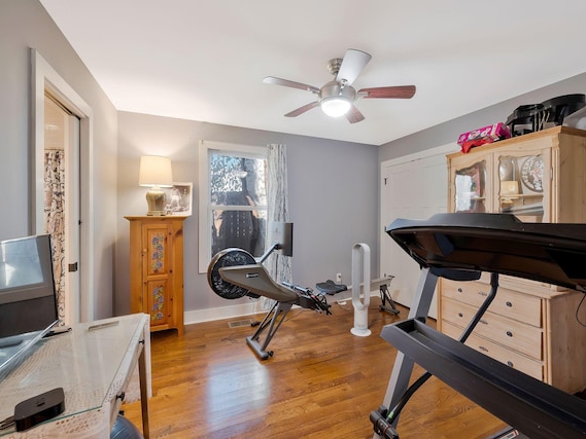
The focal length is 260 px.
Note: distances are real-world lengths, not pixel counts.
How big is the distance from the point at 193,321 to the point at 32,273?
7.84 feet

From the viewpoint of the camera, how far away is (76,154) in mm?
2101

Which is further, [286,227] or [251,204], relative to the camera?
[251,204]

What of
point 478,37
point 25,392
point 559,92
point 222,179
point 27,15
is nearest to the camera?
point 25,392

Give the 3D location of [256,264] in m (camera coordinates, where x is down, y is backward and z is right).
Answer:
(0.43, -2.47, -0.33)

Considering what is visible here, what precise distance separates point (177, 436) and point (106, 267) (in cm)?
176

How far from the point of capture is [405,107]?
2655mm

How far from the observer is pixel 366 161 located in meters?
4.08

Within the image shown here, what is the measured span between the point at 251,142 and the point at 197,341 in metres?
2.43

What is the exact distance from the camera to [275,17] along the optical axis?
1.50m

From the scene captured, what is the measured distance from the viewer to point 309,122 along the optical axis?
10.4ft

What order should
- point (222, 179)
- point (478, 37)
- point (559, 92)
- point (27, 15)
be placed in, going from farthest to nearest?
point (222, 179)
point (559, 92)
point (478, 37)
point (27, 15)

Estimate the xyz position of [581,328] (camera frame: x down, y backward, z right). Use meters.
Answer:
(0.82, -1.86, 2.16)

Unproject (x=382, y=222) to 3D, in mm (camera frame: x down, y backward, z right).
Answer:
(47, -4086, 1436)

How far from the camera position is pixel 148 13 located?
4.96 feet

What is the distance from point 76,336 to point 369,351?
2245 millimetres

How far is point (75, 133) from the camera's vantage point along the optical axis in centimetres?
208

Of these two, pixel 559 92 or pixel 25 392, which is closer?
pixel 25 392

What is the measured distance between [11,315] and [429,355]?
142cm

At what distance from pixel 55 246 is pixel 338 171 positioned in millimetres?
3247

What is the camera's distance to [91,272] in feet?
7.18

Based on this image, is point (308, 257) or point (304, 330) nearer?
point (304, 330)

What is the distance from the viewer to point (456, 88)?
2.26 m
